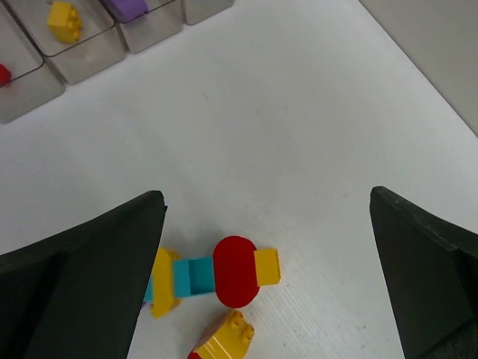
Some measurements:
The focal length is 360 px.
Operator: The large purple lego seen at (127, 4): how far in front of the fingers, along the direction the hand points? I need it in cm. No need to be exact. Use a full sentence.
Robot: The approach depth from the fingertips to the large purple lego seen at (127, 4) is about 30 cm.
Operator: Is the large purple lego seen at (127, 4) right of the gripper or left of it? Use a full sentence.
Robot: Measured against the claw, the large purple lego seen at (127, 4) lies left.
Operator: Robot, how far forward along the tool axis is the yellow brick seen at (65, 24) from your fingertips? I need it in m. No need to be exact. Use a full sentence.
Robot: In the gripper's forward direction, the gap from the tips to the yellow brick seen at (65, 24) measures 0.27 m.
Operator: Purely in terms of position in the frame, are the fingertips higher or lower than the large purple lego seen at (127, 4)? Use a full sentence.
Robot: In the frame, the fingertips appear lower than the large purple lego seen at (127, 4).
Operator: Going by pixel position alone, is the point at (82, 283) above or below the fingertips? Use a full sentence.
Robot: The point at (82, 283) appears below the fingertips in the camera image.
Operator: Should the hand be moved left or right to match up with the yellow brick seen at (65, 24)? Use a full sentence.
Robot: In this image, the yellow brick seen at (65, 24) sits on the gripper's left.
